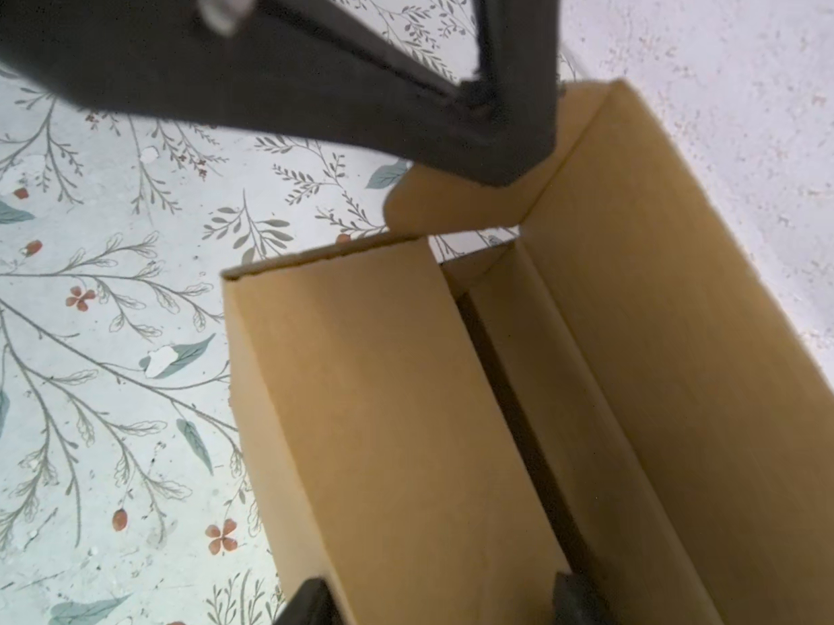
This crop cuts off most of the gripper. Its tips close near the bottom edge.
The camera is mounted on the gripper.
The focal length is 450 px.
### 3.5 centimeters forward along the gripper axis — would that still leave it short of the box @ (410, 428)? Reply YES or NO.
NO

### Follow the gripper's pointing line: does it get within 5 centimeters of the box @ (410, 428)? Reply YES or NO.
YES

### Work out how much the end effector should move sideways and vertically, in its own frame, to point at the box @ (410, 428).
left 0.8 centimeters; up 2.9 centimeters

